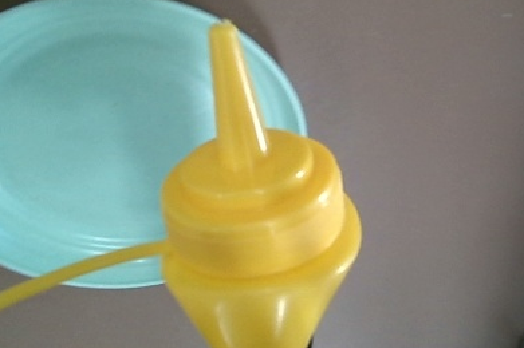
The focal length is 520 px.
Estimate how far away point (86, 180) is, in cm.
30.6
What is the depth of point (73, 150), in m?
0.292
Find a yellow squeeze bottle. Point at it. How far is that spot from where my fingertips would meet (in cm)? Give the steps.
Where the fingertips would meet: at (288, 336), depth: about 16.4 cm
Yellow squeeze bottle: at (260, 218), depth: about 9.7 cm
Forward = object depth - fingertip depth = 9.7 - 16.4 = -6.7 cm
Right of the fingertips: about -0.1 cm
Down from the fingertips: about -4.7 cm
Distance = sqrt(forward^2 + right^2 + down^2) = sqrt((-6.7)^2 + (-0.1)^2 + (-4.7)^2) = 8.2 cm
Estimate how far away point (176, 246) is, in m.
0.105
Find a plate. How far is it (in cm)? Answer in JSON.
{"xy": [48, 126], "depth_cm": 27.8}
